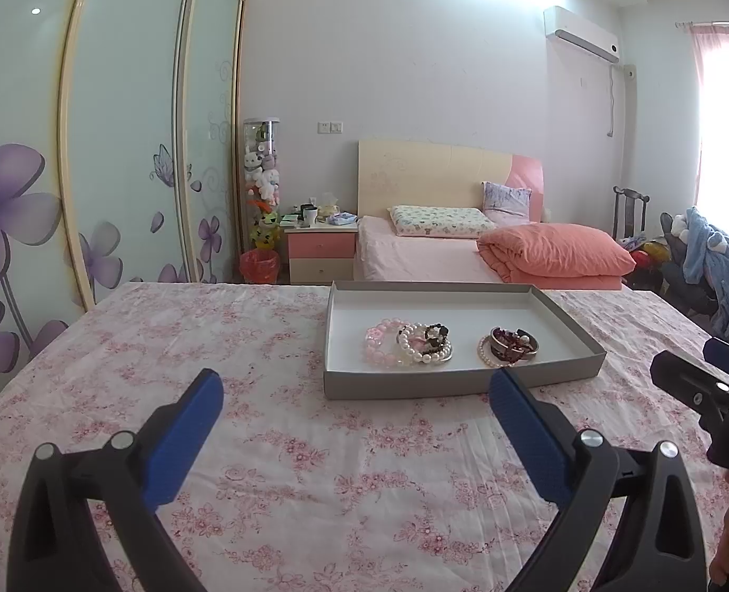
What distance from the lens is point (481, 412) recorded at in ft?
0.91

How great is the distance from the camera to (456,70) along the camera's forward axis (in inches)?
74.29

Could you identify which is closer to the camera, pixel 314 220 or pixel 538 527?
pixel 538 527

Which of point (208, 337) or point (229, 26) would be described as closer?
point (208, 337)

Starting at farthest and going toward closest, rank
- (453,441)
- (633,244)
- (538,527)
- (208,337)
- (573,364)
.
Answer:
(633,244) > (208,337) > (573,364) > (453,441) > (538,527)

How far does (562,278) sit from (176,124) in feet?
6.16

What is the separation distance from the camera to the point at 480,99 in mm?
1990

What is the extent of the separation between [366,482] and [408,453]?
0.04 meters

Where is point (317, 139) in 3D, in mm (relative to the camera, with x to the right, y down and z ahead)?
(-325, -1093, 2066)

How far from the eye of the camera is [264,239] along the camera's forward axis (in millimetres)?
2109

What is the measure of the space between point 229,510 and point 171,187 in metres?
1.49

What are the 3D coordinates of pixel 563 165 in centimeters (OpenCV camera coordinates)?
(171.6, -109.5, 222.6)

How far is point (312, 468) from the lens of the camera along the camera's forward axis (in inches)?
8.69

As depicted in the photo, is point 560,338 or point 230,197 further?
point 230,197

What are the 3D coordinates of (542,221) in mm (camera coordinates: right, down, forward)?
(1453, -593, 2302)

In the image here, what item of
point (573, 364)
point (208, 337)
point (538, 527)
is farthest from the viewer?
point (208, 337)

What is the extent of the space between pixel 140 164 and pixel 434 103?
1.94m

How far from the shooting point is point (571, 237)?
1235 millimetres

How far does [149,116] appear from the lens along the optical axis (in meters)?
0.95

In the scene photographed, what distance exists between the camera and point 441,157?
210.9 cm

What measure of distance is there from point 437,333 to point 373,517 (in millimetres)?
242

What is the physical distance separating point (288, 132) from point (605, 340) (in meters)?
2.23

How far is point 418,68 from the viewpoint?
6.159 ft
